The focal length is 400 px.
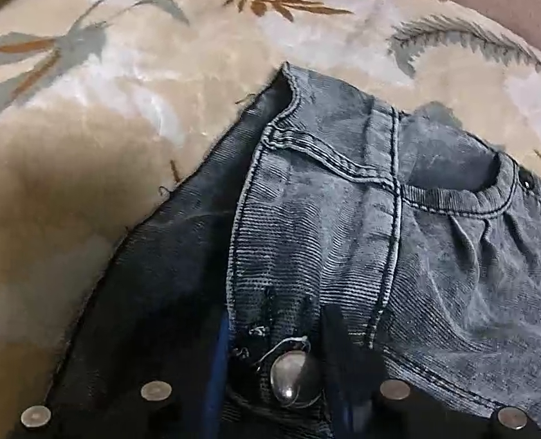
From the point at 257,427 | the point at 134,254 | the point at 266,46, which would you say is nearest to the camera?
the point at 257,427

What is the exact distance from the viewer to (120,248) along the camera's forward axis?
0.442 feet

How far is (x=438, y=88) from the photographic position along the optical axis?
24.8cm

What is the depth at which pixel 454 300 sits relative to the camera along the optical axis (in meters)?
0.132

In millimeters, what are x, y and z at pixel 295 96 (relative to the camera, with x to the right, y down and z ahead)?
(13, -63, 195)

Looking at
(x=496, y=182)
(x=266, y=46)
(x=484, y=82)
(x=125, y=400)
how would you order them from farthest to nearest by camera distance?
(x=484, y=82) → (x=266, y=46) → (x=496, y=182) → (x=125, y=400)

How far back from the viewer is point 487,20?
0.346 meters

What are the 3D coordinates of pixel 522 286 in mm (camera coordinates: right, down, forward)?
(112, 30, 148)

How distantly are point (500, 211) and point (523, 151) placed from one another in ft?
0.335

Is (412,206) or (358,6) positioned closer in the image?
(412,206)

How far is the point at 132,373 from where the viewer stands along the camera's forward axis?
115 millimetres

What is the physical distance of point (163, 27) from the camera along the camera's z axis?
181 mm

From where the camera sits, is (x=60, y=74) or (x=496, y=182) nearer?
(x=60, y=74)

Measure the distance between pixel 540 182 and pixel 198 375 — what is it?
0.768ft

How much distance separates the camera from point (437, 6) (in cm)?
32.1

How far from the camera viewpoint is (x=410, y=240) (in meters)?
0.143

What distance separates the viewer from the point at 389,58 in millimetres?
252

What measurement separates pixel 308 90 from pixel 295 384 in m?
0.150

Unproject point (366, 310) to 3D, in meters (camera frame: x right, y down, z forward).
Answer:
(0.031, 0.029, 0.122)

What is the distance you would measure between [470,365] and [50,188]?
6.26 inches

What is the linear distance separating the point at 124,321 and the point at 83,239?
0.032m

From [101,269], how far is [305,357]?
0.076 meters
